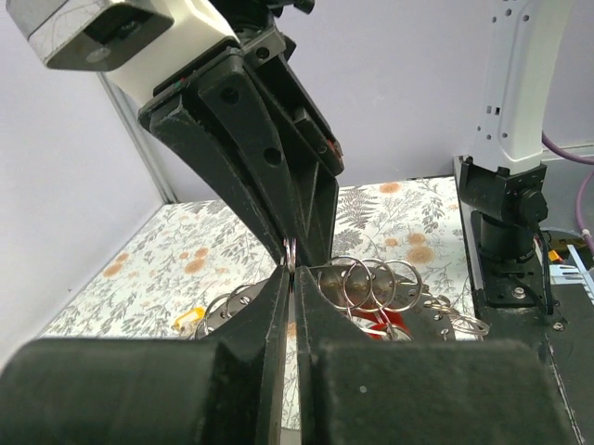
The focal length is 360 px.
depth of the spot at pixel [574, 299]:
41 cm.
depth of the spot at pixel [164, 302]:
62 cm.
depth of the spot at pixel [431, 301]:
17 cm.
